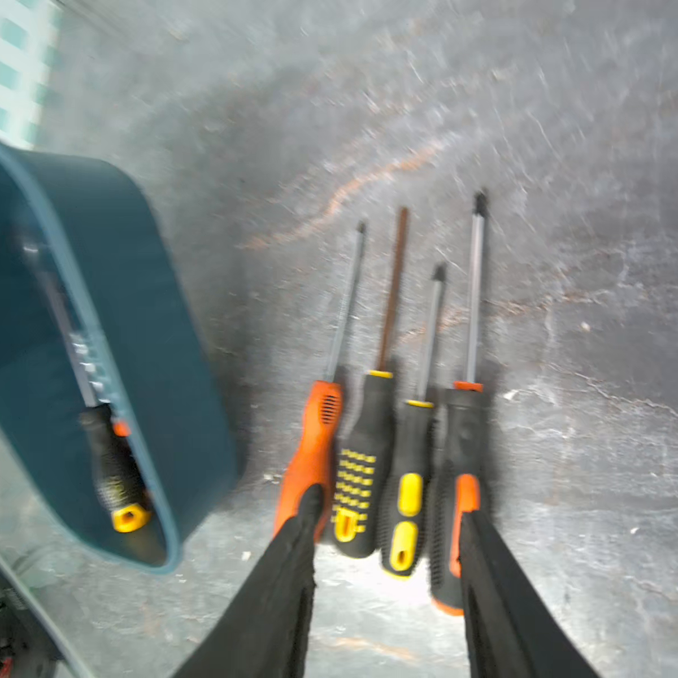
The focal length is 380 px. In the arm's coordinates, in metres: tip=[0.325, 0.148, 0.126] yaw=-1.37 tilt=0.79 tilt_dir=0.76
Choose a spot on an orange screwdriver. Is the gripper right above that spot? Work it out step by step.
Orange screwdriver: pixel (305, 478)
Spot straight below the gripper: (479, 482)
Offset right in the picture ~ -0.101 m
Offset up in the picture ~ -0.007 m
Picture right, in the arm's axes = (cos(yaw), sin(yaw)) = (cos(-1.37), sin(-1.37)) = (0.199, -0.980)
Picture up, in the arm's axes = (-sin(yaw), cos(yaw)) = (0.980, 0.199)
Move = offset right * picture right + offset up * picture up = -0.101 * (0.199, -0.980) + (-0.007) * (0.980, 0.199) = (-0.027, 0.098) m
Target = tip + move = (0.325, 0.148) + (-0.027, 0.098) = (0.298, 0.246) m
Length of the move = sqrt((-0.027)**2 + 0.098**2) = 0.102 m
Lined up (within 0.02 m)? 0.102 >= 0.02, so no
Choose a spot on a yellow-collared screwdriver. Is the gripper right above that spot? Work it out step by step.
Yellow-collared screwdriver: pixel (411, 462)
Spot straight below the gripper: (479, 482)
Offset right in the picture ~ -0.037 m
Offset up in the picture ~ 0.005 m
Picture right, in the arm's axes = (cos(yaw), sin(yaw)) = (cos(-1.37), sin(-1.37)) = (0.199, -0.980)
Picture up, in the arm's axes = (-sin(yaw), cos(yaw)) = (0.980, 0.199)
Move = offset right * picture right + offset up * picture up = -0.037 * (0.199, -0.980) + 0.005 * (0.980, 0.199) = (-0.002, 0.037) m
Target = tip + move = (0.325, 0.148) + (-0.002, 0.037) = (0.323, 0.185) m
Length of the move = sqrt((-0.002)**2 + 0.037**2) = 0.037 m
Lined up (within 0.02 m)? 0.037 >= 0.02, so no
